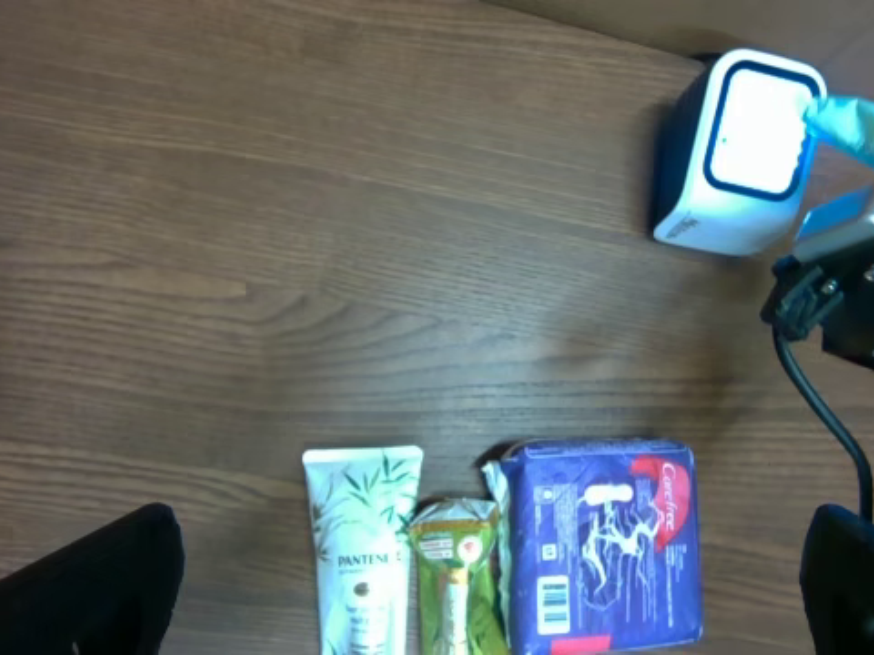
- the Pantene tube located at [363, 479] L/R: left
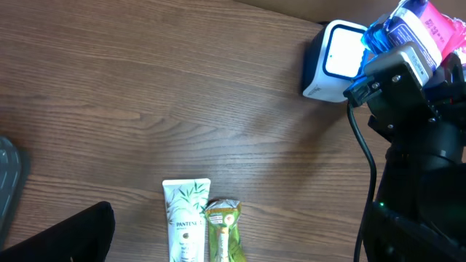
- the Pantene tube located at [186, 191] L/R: left
